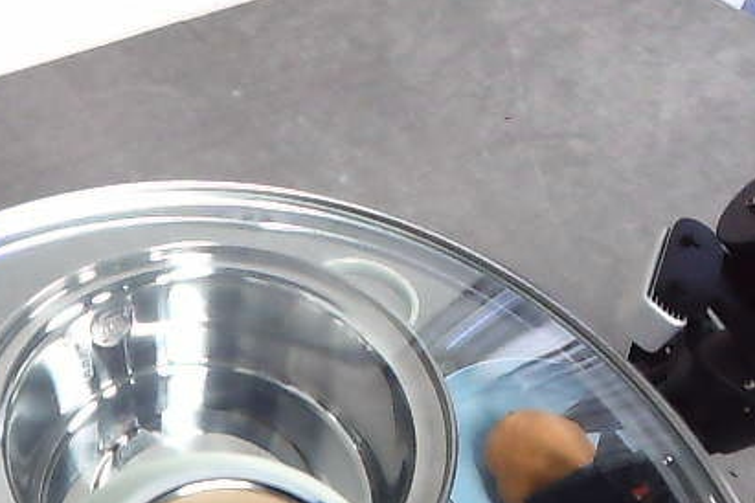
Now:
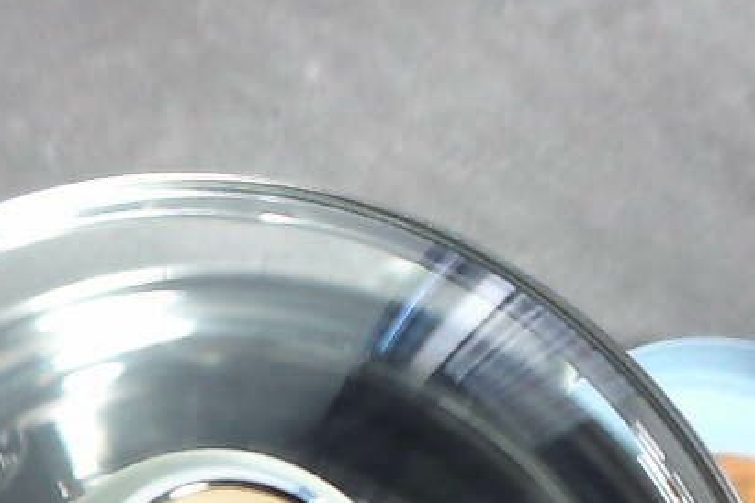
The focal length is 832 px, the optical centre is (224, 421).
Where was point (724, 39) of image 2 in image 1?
[632, 193]
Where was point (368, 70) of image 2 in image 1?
[381, 185]
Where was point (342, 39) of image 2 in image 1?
[368, 165]
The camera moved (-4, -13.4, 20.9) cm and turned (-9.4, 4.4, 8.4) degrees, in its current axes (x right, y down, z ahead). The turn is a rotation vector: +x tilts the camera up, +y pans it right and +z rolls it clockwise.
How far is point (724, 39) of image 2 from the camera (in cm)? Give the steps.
Match in image 1: (632, 193)
Lens distortion: small
With the camera's turn undone = (632, 193) rotated by (9.4, -4.4, -8.4) degrees = (531, -7)
Shift in x = 531 − 724 = -193 px
Pixels from centre = 531 − 224 = 307 px
Depth = (focal length × move right − pixels from centre × move ahead) / shift = (832 × (-4) − 307 × 20.9) / (-193) = (-3328 − 6416.3) / (-193) = -9744.3 / (-193) = 50.5 cm
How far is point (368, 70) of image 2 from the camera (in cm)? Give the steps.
Match in image 1: (381, 185)
Lens distortion: small
With the camera's turn undone = (381, 185) rotated by (9.4, -4.4, -8.4) degrees = (275, 15)
Shift in x = 275 − 368 = -93 px
Pixels from centre = 275 − 224 = 51 px
Depth = (focal length × move right − pixels from centre × move ahead) / shift = (832 × (-4) − 51 × 20.9) / (-93) = (-3328 − 1065.9) / (-93) = -4393.9 / (-93) = 47.2 cm
